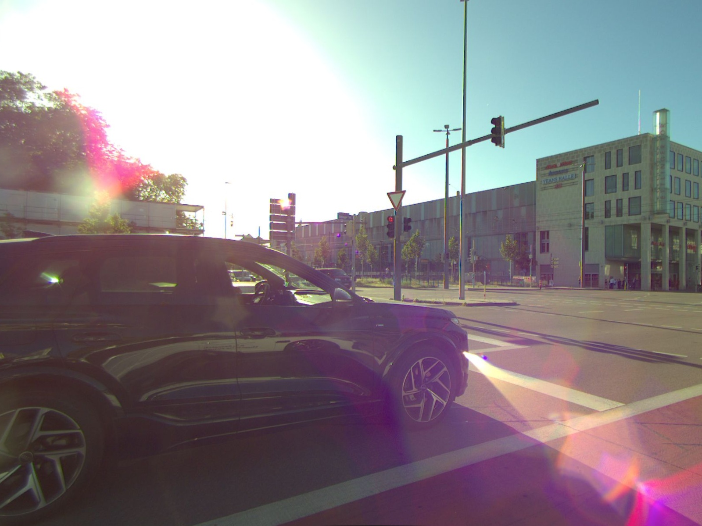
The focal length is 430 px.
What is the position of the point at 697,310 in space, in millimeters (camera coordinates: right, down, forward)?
(13072, 1704, 15528)

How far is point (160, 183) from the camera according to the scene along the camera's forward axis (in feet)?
214

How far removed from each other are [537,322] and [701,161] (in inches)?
3060

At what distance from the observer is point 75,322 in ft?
8.71

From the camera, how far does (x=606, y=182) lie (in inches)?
2461

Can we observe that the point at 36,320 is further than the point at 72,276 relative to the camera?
No

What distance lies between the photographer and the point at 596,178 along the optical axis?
6348 centimetres

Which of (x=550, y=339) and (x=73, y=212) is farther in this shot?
(x=73, y=212)

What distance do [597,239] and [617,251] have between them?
340 centimetres

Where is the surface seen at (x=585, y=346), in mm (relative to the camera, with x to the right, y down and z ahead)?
(4371, 1491, 7781)

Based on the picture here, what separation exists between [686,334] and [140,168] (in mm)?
72308

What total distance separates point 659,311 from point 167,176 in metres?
67.2

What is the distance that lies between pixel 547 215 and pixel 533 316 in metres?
64.6

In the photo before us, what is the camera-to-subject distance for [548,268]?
65.8 meters

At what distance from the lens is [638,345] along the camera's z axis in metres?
8.00

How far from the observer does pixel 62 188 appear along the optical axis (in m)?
48.6

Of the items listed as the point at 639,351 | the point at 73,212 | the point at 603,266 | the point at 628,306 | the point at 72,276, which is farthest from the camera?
the point at 603,266

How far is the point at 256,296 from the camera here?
4.51 metres

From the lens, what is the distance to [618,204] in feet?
199

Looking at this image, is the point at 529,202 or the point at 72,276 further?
the point at 529,202

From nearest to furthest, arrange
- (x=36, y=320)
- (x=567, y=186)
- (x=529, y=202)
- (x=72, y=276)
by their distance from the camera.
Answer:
(x=36, y=320) < (x=72, y=276) < (x=567, y=186) < (x=529, y=202)

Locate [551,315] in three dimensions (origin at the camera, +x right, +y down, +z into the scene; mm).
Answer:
(6120, 1534, 12834)

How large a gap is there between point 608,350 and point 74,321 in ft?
25.9
